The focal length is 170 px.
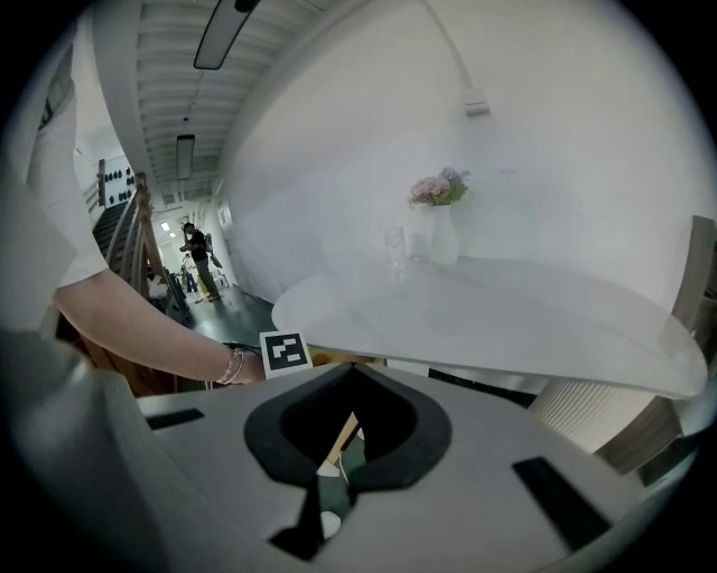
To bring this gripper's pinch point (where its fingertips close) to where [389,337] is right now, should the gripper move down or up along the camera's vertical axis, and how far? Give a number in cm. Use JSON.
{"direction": "down", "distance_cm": 4.1}

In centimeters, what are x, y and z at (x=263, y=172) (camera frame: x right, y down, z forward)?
(-84.6, -98.5, 125.3)

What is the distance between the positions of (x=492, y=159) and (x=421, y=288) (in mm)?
530

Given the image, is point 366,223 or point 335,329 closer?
point 335,329

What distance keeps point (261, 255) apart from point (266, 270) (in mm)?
185

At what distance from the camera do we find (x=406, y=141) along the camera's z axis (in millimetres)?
564

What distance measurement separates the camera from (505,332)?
21.8 centimetres

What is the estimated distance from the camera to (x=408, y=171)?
614mm

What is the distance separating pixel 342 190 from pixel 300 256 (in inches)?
26.44

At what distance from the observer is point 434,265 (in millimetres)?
561

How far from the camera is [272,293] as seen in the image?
2.05 m

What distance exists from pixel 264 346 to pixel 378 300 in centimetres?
27.3

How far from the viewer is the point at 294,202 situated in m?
1.13

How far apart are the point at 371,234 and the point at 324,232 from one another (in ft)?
1.19

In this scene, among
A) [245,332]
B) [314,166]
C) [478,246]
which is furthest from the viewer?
[245,332]

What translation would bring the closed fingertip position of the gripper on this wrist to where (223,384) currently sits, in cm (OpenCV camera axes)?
(-20.5, 10.9, 9.4)

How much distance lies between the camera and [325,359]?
1.692 ft

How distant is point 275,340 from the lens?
22.5 centimetres

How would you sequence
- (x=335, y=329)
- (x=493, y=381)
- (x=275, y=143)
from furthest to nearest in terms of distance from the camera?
(x=275, y=143), (x=493, y=381), (x=335, y=329)

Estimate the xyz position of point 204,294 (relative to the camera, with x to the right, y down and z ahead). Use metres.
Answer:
(-3.564, 0.300, 3.133)

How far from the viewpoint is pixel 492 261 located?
1.664 feet

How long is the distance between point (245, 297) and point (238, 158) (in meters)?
2.35

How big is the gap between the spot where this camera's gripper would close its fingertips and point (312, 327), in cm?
26.1

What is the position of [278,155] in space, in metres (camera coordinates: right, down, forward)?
(-0.613, -0.983, 1.054)

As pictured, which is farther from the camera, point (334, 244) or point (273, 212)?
point (273, 212)

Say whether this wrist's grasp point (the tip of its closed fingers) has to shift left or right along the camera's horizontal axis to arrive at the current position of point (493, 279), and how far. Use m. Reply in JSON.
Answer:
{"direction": "right", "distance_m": 0.378}

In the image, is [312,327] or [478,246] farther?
[478,246]
